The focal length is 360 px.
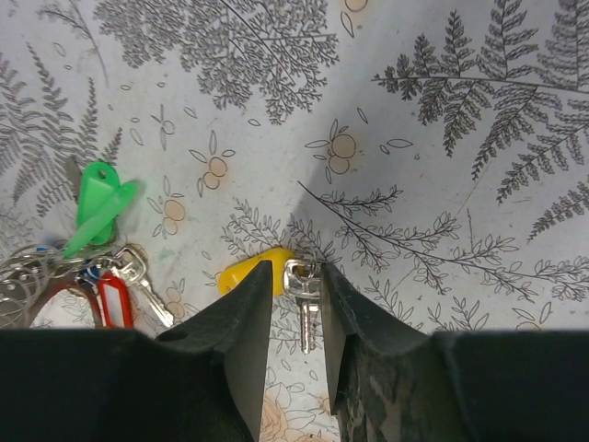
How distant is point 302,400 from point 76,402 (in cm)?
18.3

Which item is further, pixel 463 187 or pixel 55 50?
pixel 55 50

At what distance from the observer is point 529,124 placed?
0.12 metres

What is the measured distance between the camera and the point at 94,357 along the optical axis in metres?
0.03

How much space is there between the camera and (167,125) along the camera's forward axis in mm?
171

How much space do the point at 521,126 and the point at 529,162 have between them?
0.042ft

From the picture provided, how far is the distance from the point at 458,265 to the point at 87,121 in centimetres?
19.4

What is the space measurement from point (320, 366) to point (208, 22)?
0.549ft

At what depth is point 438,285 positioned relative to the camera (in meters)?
0.15

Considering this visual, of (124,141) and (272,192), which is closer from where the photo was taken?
(272,192)

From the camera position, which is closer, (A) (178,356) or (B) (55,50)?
(A) (178,356)

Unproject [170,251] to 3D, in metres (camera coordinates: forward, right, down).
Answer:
(0.194, -0.069, 0.014)

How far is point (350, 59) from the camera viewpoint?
13.5 centimetres

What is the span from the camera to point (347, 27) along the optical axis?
132mm

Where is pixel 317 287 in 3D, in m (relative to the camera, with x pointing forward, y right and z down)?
(0.165, 0.009, 0.029)

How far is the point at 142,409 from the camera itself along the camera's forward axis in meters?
0.04

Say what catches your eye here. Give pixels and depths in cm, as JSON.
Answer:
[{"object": "yellow plastic tag", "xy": [258, 268], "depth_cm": 13.2}, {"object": "bright green tag", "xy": [98, 204], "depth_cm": 19.1}]

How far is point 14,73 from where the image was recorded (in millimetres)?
195
